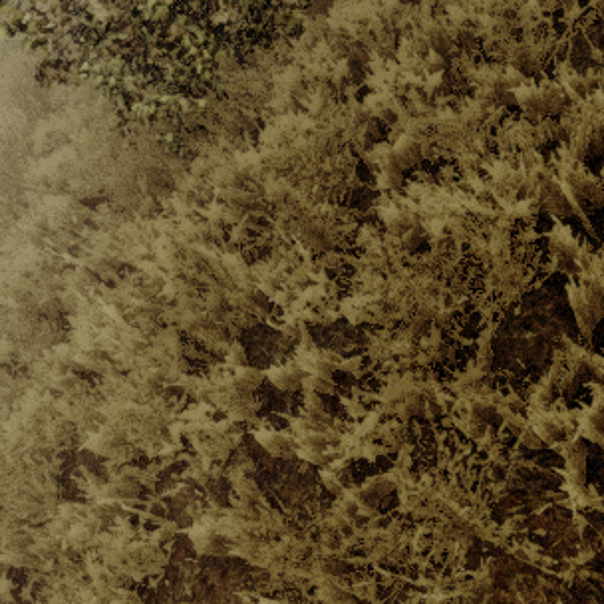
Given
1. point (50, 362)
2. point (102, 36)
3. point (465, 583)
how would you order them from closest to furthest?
1. point (465, 583)
2. point (102, 36)
3. point (50, 362)

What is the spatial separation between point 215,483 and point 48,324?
2046 mm

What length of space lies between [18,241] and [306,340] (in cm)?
302

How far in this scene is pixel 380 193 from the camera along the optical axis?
12.9ft

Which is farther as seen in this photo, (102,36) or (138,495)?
(138,495)

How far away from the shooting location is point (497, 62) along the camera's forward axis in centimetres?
384

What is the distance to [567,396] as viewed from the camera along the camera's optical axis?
9.14 ft

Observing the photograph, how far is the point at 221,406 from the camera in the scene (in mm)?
3458

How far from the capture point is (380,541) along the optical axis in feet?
8.20

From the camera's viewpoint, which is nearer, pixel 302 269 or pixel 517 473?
pixel 517 473

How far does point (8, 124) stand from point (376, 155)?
4184 mm

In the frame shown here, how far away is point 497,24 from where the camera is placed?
3392 millimetres

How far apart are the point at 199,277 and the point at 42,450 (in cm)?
165

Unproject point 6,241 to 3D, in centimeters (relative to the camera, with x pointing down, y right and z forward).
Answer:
(-53, -256, 542)

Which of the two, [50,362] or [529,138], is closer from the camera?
[529,138]

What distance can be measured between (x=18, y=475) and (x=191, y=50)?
2.83m

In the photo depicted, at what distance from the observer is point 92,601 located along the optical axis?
116 inches

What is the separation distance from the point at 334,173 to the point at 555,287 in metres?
1.36

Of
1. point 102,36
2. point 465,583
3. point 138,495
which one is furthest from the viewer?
point 138,495

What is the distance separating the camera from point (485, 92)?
3.29 m

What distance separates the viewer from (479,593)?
266 centimetres

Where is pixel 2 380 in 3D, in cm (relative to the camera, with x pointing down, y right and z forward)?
(57, -218, 456)

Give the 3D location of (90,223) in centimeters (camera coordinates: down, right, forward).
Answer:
(-69, -185, 546)
